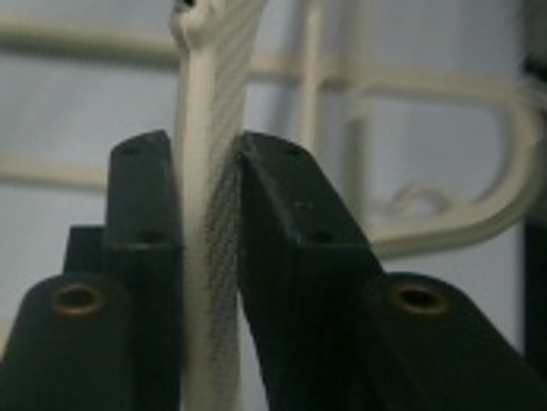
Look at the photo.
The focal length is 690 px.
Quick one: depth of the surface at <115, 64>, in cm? About 22.6 cm from the camera.
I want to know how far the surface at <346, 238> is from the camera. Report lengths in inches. Close to 3.2 in.
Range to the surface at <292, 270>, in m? 0.081 m.
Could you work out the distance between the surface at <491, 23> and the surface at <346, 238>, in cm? I'd say 25.3 cm.
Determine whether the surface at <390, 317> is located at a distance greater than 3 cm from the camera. yes
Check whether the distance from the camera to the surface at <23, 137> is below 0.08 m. no
